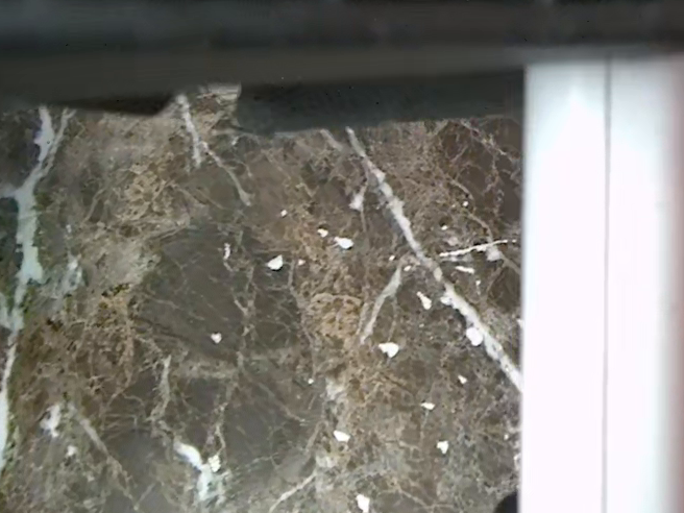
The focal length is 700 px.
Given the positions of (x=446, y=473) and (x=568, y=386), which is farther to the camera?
(x=446, y=473)

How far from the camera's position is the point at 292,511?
30.7 cm

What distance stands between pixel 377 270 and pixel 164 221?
11.1 cm

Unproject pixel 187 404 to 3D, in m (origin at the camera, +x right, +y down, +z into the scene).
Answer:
(-0.056, 0.054, 0.342)

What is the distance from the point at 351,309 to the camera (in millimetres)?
332

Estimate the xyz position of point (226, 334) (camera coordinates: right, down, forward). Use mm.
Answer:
(-43, 29, 349)

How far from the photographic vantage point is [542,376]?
0.217 feet

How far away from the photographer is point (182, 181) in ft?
1.291

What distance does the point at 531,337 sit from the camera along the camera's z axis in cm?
6.7

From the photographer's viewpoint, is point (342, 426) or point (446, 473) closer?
point (446, 473)

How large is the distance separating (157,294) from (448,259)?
132 millimetres

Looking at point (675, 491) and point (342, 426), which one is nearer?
point (675, 491)

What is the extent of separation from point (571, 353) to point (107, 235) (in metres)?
0.353

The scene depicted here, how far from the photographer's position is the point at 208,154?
15.56 inches

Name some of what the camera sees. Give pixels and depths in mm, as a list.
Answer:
- remote control [606,295]: 62 mm

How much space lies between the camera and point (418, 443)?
0.297 m

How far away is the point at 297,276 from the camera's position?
0.348 m

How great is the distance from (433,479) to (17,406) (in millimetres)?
183
